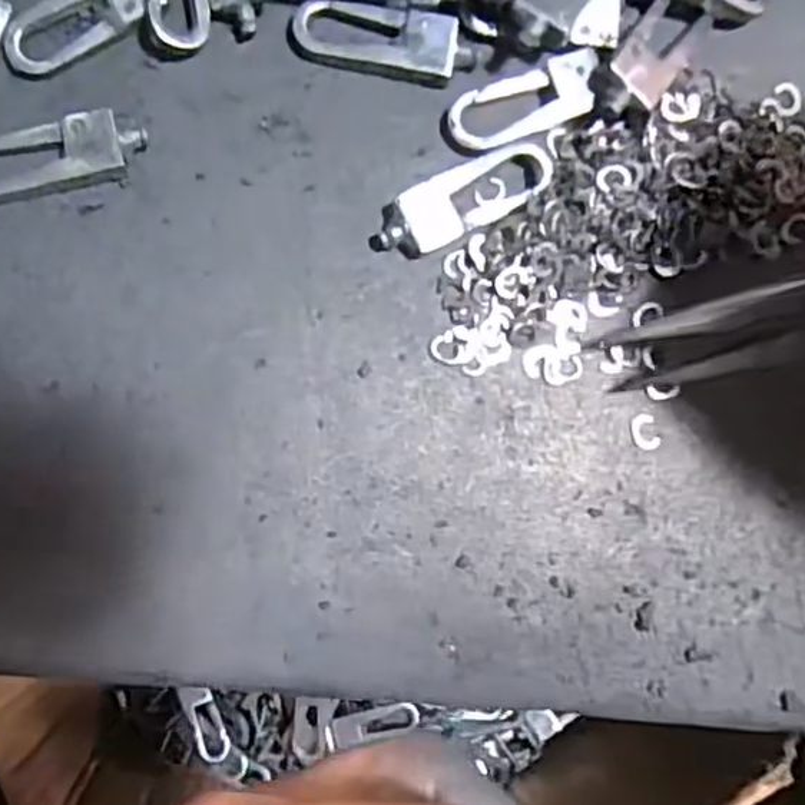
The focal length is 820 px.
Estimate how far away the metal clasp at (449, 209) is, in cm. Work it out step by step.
Opposite edges: (371, 246), (550, 156)
Actual size ≈ 4.7 cm
Size in the image = √((550 - 371)² + (246 - 156)²) = 200 px
Distance from the camera = focal length × actual size / size in the image = 820 × 4.7 / 200 = 19.3 cm
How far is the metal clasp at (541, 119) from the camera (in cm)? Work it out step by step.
Opposite edges: (447, 125), (598, 64)
Actual size ≈ 3.8 cm
Size in the image = √((598 - 447)² + (125 - 64)²) = 163 px
Distance from the camera = focal length × actual size / size in the image = 820 × 3.8 / 163 = 19.1 cm
